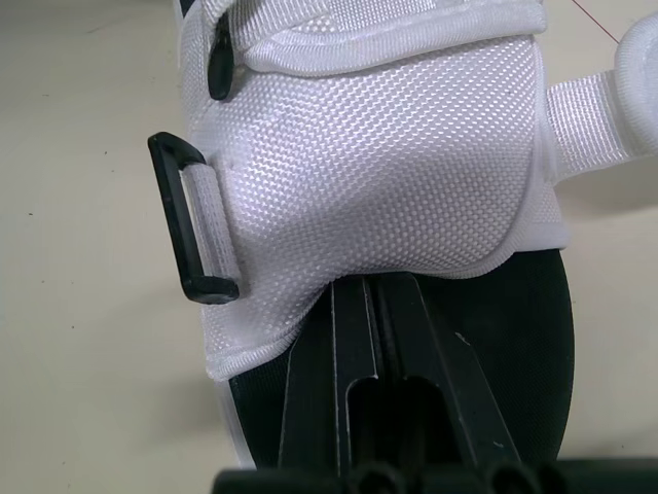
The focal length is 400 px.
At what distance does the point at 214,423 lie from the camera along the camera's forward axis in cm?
9.5

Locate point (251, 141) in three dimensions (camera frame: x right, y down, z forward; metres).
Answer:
(-0.016, -0.022, 0.082)

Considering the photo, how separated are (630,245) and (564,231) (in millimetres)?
47

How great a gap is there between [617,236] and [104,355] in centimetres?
15.8

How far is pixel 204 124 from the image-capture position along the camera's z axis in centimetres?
8.7

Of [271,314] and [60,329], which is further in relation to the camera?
[60,329]

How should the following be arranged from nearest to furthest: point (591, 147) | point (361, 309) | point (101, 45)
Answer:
point (361, 309)
point (591, 147)
point (101, 45)

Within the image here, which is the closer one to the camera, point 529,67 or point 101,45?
point 529,67

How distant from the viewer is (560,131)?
93mm

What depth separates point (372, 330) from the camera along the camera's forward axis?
0.067 meters

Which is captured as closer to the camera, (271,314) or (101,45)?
(271,314)

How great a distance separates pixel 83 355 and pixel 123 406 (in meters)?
0.017

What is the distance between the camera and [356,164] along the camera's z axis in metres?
0.077

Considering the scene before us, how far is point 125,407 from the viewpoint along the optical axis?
0.096 metres

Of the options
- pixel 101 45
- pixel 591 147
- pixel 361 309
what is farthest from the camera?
pixel 101 45

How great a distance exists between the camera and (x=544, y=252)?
3.87 inches

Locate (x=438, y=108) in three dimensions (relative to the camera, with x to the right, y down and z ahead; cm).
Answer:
(2.2, -2.9, 8.0)

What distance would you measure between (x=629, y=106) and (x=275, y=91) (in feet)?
0.261

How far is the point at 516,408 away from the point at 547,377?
0.038 ft

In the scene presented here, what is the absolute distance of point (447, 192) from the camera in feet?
0.262

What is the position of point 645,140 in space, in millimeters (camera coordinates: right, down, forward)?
(72, -25, 88)

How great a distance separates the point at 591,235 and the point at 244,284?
0.113 meters

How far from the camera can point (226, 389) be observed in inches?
3.47
